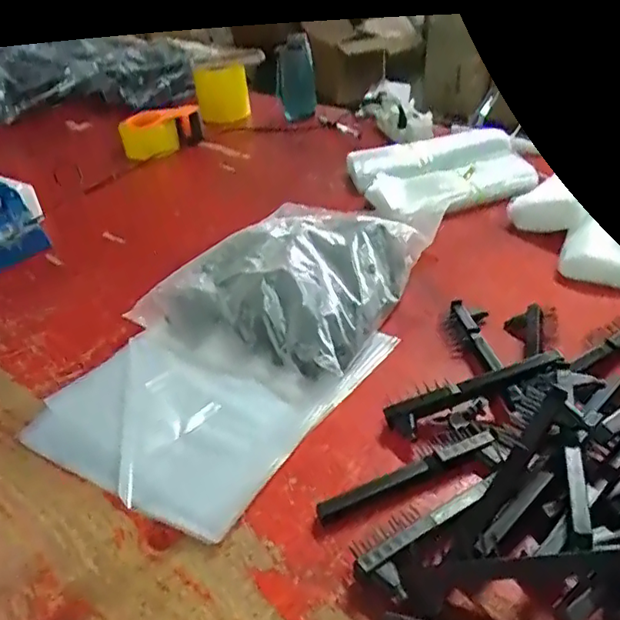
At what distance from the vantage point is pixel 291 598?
449mm

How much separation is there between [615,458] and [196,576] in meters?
0.362

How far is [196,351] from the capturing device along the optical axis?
0.684m

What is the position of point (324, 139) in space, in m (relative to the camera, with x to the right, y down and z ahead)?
(0.033, -0.390, 1.336)

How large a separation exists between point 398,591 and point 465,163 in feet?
2.522

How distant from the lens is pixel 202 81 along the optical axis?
1394mm

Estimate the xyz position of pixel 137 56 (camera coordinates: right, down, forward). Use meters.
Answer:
(-0.488, -0.716, 1.650)

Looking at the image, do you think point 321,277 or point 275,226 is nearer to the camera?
point 321,277

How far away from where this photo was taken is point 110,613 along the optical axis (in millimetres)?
451

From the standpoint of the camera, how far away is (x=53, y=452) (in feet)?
1.938

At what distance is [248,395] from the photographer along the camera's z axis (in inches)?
25.05

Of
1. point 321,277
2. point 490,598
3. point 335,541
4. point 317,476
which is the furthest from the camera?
point 321,277

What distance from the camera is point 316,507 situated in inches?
20.02

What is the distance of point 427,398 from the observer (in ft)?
1.877

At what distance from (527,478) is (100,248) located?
2.576ft

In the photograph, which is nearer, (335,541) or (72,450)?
(335,541)

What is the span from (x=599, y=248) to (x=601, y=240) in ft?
0.054

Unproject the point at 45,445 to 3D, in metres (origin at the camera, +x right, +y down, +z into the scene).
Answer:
(-0.269, 0.138, 0.595)

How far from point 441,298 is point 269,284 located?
0.226 m

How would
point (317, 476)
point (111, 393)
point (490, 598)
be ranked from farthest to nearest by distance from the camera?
point (111, 393) → point (317, 476) → point (490, 598)

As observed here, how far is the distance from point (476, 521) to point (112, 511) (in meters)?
0.317

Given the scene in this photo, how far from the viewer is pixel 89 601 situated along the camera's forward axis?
1.503ft

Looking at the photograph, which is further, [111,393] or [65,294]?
[65,294]
